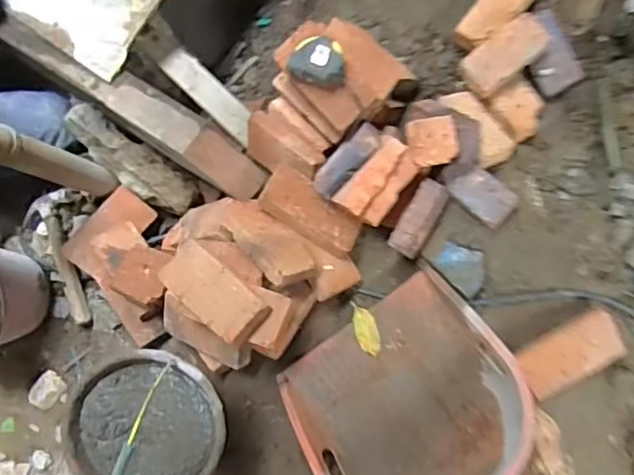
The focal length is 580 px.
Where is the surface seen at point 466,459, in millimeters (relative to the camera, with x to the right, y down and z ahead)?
(288, 428, 1045)

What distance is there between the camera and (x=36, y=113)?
127.4 cm

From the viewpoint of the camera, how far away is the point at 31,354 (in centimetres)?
136.2

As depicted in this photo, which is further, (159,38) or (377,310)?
(159,38)

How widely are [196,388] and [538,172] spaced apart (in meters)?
0.793

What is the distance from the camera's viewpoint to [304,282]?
3.826 feet

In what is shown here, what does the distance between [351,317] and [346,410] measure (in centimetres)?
19.2

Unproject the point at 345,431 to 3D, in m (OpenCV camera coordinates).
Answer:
(0.059, 0.398, 1.137)

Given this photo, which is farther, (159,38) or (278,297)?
(159,38)

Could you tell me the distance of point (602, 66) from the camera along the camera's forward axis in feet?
3.924

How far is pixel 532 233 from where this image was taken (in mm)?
1150

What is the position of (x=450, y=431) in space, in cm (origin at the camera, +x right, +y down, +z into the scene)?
(26.8, 38.9, 109.4)

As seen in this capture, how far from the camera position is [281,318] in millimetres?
1050

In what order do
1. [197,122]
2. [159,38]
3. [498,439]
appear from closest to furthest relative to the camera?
[498,439] < [197,122] < [159,38]

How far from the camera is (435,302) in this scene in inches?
44.38

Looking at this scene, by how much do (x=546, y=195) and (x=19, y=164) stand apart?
39.33 inches

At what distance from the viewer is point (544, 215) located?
3.777 ft

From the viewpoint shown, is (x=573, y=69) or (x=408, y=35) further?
(x=408, y=35)

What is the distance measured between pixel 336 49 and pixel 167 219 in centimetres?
57.6

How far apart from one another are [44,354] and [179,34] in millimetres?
802

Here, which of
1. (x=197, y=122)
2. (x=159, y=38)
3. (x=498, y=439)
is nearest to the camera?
(x=498, y=439)

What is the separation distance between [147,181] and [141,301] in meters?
0.269

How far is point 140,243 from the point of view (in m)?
1.293
